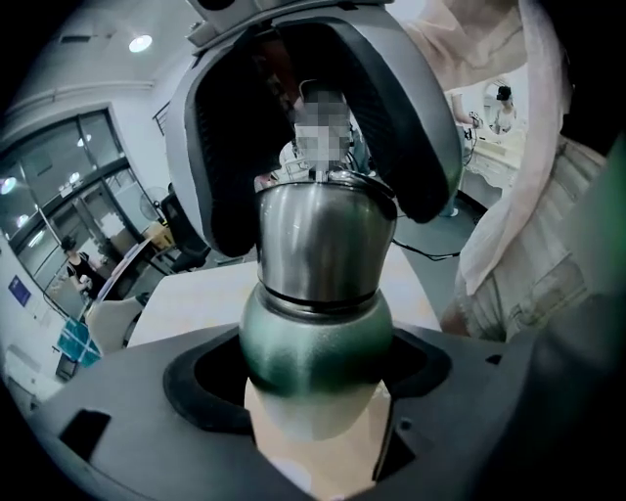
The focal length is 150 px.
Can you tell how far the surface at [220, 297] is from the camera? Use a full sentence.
The camera sees the surface at [220, 297] at a depth of 26.7 cm.
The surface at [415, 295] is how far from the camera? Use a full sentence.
The z-distance from the camera to the surface at [415, 295] is 18.7 cm.
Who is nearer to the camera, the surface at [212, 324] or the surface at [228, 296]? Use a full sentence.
In this photo, of the surface at [212, 324] and the surface at [228, 296], the one closer to the camera is the surface at [212, 324].
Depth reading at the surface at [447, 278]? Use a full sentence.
The surface at [447, 278] appears at a camera distance of 115.7 cm.
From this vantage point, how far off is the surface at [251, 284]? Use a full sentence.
From the lens, the surface at [251, 284] is about 27.8 cm away.
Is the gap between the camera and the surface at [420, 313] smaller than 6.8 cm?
No.
